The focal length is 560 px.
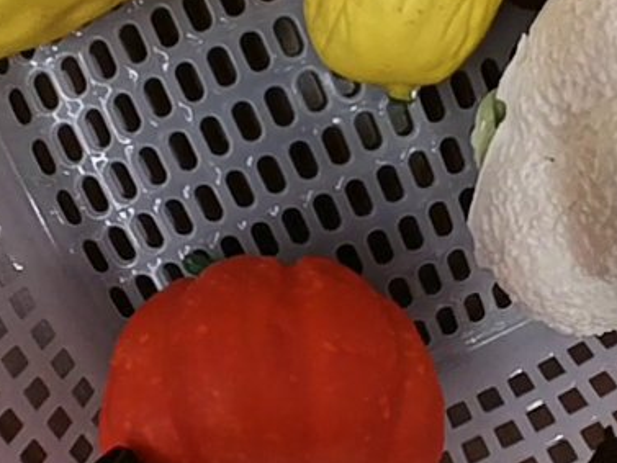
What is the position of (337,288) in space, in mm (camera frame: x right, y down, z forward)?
(6, 12, 117)

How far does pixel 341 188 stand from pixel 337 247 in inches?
0.67

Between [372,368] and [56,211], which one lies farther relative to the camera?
[56,211]

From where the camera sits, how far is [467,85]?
0.476ft

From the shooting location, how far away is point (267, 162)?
14.8cm

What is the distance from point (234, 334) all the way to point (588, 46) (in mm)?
83

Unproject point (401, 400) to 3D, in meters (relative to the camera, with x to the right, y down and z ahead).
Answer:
(0.018, 0.035, 0.109)

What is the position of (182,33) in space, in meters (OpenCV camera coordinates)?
(-0.033, -0.050, 0.135)

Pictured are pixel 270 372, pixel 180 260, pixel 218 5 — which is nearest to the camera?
pixel 270 372

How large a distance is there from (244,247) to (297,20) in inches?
2.46

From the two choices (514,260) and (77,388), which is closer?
(514,260)

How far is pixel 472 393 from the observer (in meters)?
0.159

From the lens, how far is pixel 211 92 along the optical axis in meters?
0.140

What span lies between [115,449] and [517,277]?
88mm

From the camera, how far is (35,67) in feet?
0.444

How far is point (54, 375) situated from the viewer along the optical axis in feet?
0.460

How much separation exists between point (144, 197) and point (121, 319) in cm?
3.9

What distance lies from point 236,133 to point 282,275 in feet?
0.148

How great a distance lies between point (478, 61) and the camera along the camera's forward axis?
140 millimetres

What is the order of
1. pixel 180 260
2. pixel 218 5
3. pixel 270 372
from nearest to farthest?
pixel 270 372 → pixel 218 5 → pixel 180 260

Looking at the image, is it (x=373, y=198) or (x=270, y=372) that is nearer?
(x=270, y=372)

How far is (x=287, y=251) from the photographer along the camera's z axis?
0.505 ft

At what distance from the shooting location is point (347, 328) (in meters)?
0.108
